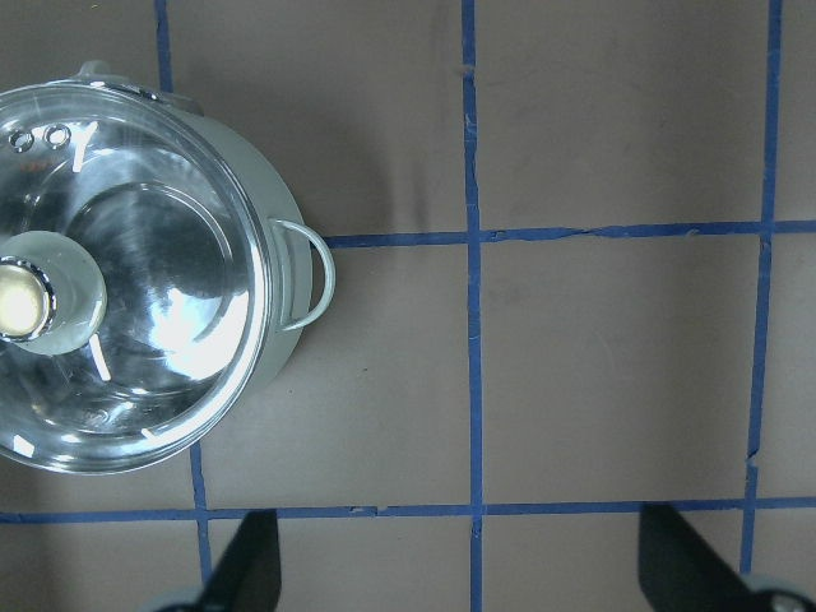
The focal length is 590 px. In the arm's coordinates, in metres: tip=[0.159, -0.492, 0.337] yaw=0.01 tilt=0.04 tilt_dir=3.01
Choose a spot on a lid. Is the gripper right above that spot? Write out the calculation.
Lid: at (103, 171)
Going straight down, the gripper lands at: (441, 339)
Error right in the image ≈ -0.235 m
Error up in the image ≈ 0.134 m
Image right, in the arm's axes = (cos(yaw), sin(yaw)) = (cos(0.01), sin(0.01)) = (1.000, 0.010)
Image up, in the arm's axes = (-sin(yaw), cos(yaw)) = (-0.010, 1.000)
Move = error right × image right + error up × image up = -0.235 × (1.000, 0.010) + 0.134 × (-0.010, 1.000) = (-0.236, 0.132) m
Goal = tip + move = (0.159, -0.492) + (-0.236, 0.132) = (-0.077, -0.360) m
Length of the move = √((-0.236)² + 0.132²) = 0.270 m
Lined up (within 0.02 m)? 0.270 ≥ 0.02, so no
